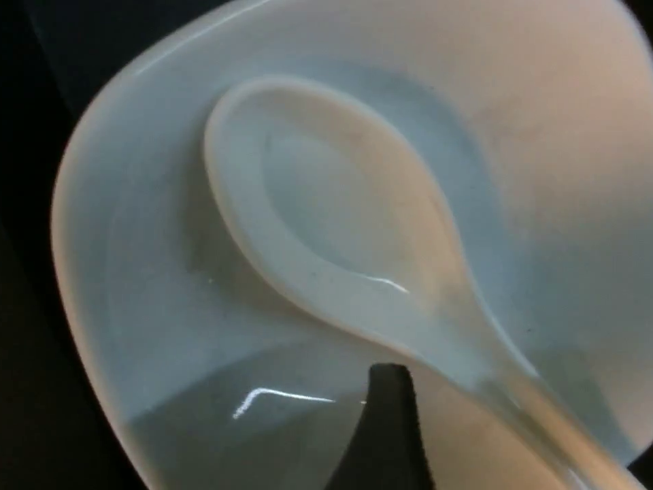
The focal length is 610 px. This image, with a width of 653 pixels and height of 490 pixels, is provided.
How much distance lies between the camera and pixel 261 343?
13.5cm

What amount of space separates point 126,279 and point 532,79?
0.093 meters

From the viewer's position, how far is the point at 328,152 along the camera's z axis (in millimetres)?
129

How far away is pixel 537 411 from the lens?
14.3 cm

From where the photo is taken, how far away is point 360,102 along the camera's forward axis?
0.126 metres

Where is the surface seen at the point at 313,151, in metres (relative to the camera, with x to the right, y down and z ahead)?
(-0.003, -0.020, 0.128)

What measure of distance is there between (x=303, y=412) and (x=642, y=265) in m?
0.084

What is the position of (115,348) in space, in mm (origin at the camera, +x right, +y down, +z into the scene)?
(-42, 21, 123)

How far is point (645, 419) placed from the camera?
0.143 m

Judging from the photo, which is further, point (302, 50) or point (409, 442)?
point (302, 50)

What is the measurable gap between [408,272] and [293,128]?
41mm

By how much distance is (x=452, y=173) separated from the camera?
0.447 feet

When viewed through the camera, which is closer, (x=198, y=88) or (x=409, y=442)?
(x=409, y=442)

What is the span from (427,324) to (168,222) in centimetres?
6.2

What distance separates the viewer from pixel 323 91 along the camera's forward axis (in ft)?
0.404

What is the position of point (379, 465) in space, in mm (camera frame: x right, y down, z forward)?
(7, 28, 78)

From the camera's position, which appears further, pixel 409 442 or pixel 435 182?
pixel 435 182

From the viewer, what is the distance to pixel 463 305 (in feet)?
0.460

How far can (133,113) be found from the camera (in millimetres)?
115

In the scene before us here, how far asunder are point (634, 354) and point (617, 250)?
25 millimetres

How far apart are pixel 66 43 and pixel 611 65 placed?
112mm
